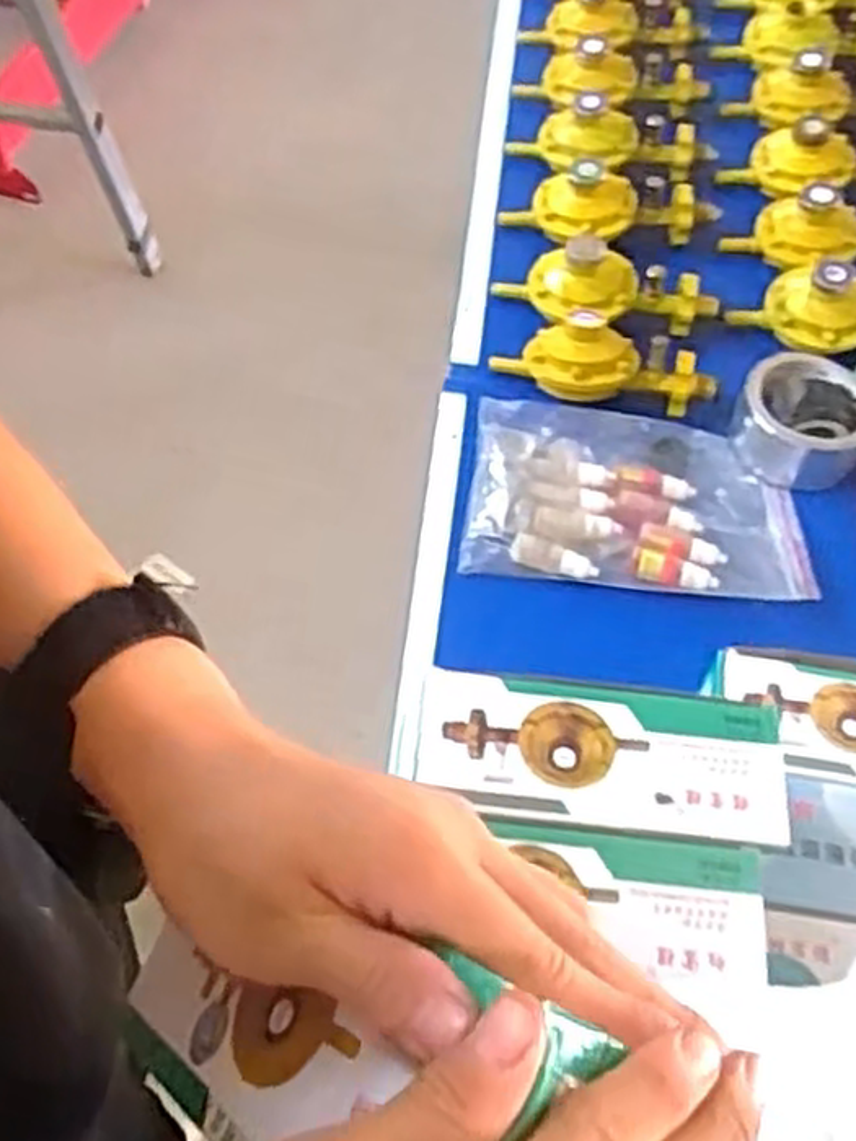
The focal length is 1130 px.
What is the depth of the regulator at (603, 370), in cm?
84.4
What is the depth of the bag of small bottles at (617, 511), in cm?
81.0
